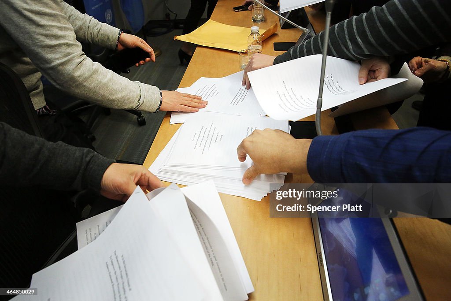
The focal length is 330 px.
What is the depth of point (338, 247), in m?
0.47
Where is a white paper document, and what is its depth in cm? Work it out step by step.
Position in the image: (303, 86)
Edges: (255, 91), (406, 79)
Apparent span = sqrt((406 - 255)^2 + (91 - 79)^2) = 151 px
True span: about 29.3 cm
Depth = focal length * true span / apparent span = 330 * 29.3 / 151 = 64.0 cm
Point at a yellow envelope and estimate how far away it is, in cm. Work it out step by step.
Position in the image: (223, 35)
Edges: (173, 37), (276, 30)
Apparent span = sqrt((276 - 173)^2 + (37 - 30)^2) = 103 px
True span: about 31.3 cm
Depth = focal length * true span / apparent span = 330 * 31.3 / 103 = 100.3 cm
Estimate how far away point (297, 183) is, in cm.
58.0
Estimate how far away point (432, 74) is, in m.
0.92
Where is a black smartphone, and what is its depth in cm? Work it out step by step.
Position in the image: (127, 58)
Edges: (110, 63), (148, 52)
Apparent span = sqrt((148 - 110)^2 + (63 - 52)^2) = 40 px
True span: about 11.0 cm
Depth = focal length * true span / apparent span = 330 * 11.0 / 40 = 90.8 cm
